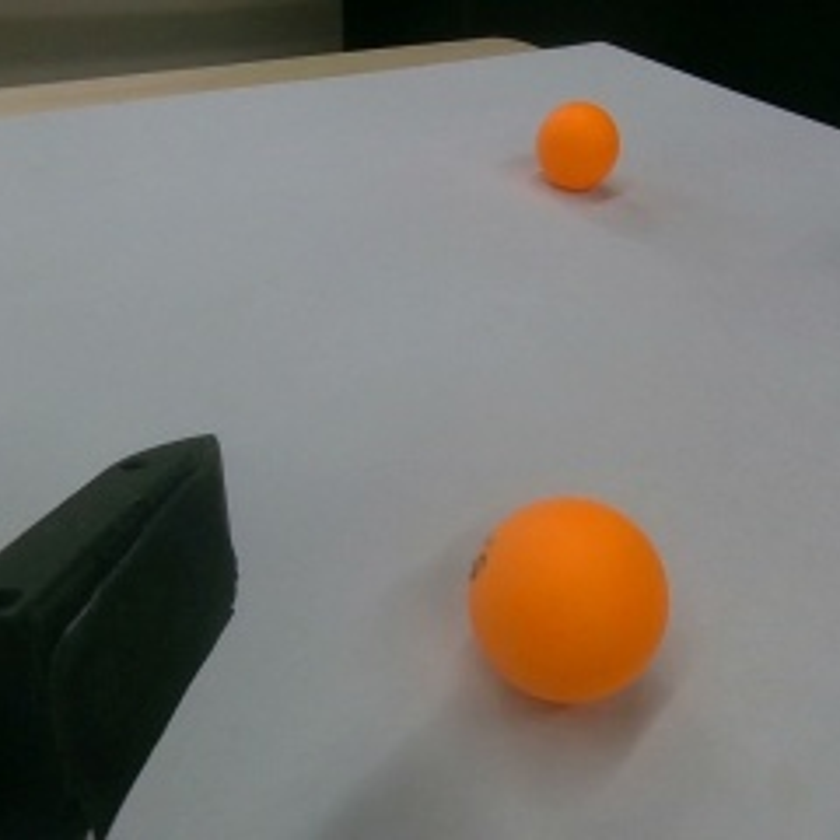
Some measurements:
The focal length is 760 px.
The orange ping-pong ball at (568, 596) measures 3.7 cm across.
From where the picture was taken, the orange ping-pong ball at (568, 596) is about 13.7 cm away.
